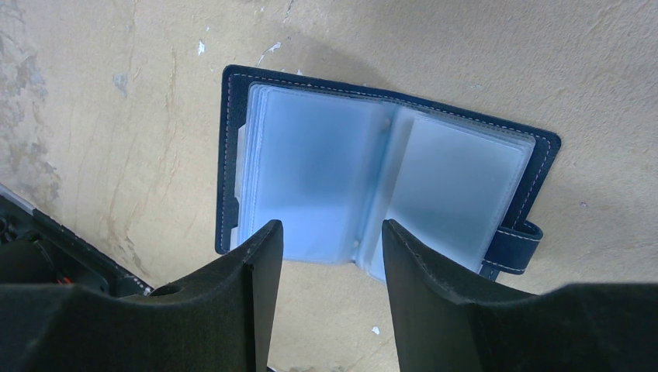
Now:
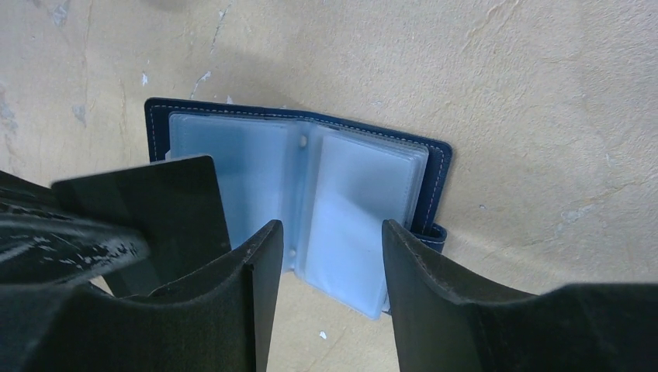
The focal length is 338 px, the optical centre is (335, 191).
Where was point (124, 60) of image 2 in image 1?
[179, 25]
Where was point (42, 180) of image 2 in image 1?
[71, 153]
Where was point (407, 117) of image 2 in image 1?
[510, 103]
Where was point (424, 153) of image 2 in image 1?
[530, 143]
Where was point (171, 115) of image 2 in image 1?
[252, 86]
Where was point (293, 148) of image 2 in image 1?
[375, 130]
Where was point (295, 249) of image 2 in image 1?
[359, 239]
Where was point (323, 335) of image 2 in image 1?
[375, 330]
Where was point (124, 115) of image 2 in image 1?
[173, 86]
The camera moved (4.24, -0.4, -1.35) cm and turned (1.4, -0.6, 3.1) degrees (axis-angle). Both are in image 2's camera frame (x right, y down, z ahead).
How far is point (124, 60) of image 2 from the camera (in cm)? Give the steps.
In image 1: (179, 25)
Lens distortion: small
Corrected for the turn = (179, 25) rotated by (-1.4, 0.6, -3.1) degrees = (177, 44)
Parallax in x = 177 - 124 = 53 px
Pixels from centre = 177 - 335 = -158 px
Depth = (focal length * move right - pixels from centre * move ahead) / parallax = (338 * 4.24 - (-158) * (-1.35)) / 53 = (1433.12 - 213.3) / 53 = 1219.82 / 53 = 23.0 cm
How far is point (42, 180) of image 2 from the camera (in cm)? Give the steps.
In image 1: (71, 153)
Lens distortion: small
Corrected for the turn = (71, 153) rotated by (-1.4, 0.6, -3.1) degrees = (76, 176)
Parallax in x = 76 - 42 = 34 px
Pixels from centre = 76 - 335 = -259 px
Depth = (focal length * move right - pixels from centre * move ahead) / parallax = (338 * 4.24 - (-259) * (-1.35)) / 34 = (1433.12 - 349.65) / 34 = 1083.47 / 34 = 31.9 cm
